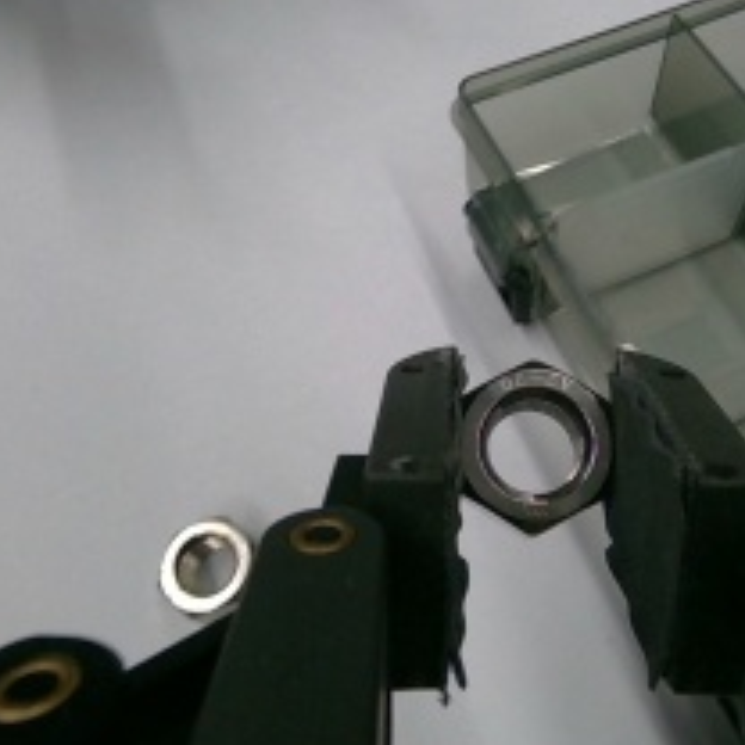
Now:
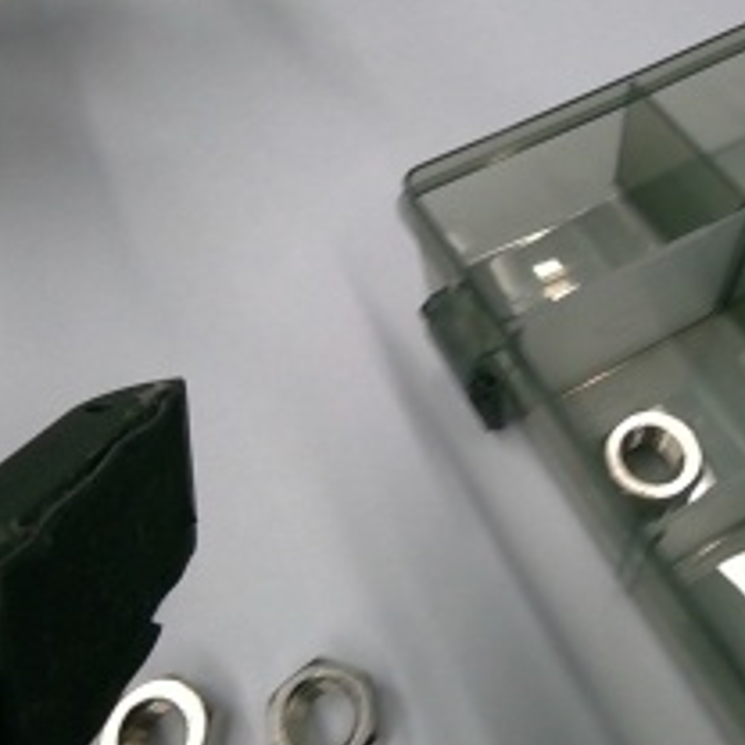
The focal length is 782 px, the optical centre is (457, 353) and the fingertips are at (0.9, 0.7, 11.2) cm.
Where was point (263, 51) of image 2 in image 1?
out of view
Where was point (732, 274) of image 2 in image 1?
out of view
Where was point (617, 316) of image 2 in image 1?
[643, 227]
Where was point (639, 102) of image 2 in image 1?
[681, 35]
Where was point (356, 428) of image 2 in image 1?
[394, 320]
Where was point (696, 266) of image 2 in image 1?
[718, 187]
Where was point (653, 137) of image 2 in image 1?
[690, 72]
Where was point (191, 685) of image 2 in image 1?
[237, 527]
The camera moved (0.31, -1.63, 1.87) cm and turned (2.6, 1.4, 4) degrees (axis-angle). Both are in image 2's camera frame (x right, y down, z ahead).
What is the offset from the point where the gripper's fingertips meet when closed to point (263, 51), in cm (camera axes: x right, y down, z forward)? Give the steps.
In image 1: out of view, so can't triangulate
Estimated depth ~ 27.6 cm
Right of the camera = (x - centre x) * depth / focal length = (263 - 457) * 27.6 / 782 = -6.8 cm
Down from the camera = (y - centre y) * depth / focal length = (51 - 353) * 27.6 / 782 = -10.7 cm
Offset = (right, down, depth) - fingertips = (-6.8, -10.7, 27.6) - (0.9, 0.7, 11.2) = (-7.7, -11.4, 16.4) cm
Between the fingers? no
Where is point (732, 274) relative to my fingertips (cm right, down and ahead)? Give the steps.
In image 1: out of view, so can't triangulate
Estimated depth ~ 18.6 cm
Right of the camera = (x - centre x) * depth / focal length = (732 - 457) * 18.6 / 782 = 6.5 cm
Down from the camera = (y - centre y) * depth / focal length = (274 - 353) * 18.6 / 782 = -1.9 cm
Offset = (right, down, depth) - fingertips = (6.5, -1.9, 18.6) - (0.9, 0.7, 11.2) = (5.6, -2.6, 7.4) cm
Between the fingers? no
